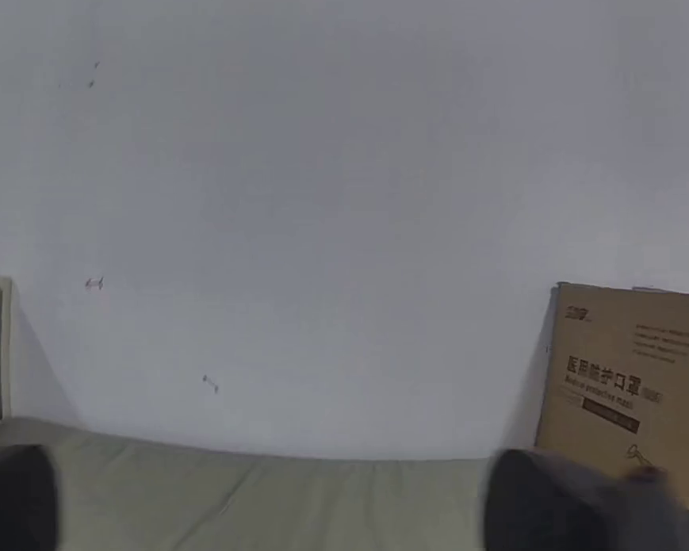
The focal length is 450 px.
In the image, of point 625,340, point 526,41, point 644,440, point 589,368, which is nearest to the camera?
point 644,440

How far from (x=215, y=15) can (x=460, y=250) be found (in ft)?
3.043

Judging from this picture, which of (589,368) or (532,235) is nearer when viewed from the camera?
(589,368)

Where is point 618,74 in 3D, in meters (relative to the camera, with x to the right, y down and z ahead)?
(0.928, -0.628, 1.228)

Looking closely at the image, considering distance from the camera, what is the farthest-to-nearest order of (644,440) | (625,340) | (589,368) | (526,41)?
(526,41)
(589,368)
(625,340)
(644,440)

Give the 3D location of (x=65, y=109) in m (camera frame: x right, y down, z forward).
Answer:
(-0.758, -0.456, 1.018)

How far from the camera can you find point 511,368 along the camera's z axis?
47.57 inches

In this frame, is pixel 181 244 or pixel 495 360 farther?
pixel 495 360

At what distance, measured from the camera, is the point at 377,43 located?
1.128 metres

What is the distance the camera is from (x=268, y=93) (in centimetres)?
109.6

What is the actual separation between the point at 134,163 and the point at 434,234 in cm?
80.6

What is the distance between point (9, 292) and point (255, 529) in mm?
901

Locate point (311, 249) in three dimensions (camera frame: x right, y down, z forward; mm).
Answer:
(-83, -65, 1126)

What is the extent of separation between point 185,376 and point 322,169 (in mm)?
639

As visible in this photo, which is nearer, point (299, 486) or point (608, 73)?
point (299, 486)

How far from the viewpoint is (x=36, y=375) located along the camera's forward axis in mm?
1027

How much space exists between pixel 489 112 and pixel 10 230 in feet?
4.530

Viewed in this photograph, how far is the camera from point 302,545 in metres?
0.703

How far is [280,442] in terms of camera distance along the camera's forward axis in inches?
44.31

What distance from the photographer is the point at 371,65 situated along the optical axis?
1.128 meters

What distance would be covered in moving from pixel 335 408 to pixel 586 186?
37.70 inches

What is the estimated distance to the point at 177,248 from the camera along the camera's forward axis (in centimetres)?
108.1

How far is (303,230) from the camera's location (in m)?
1.122
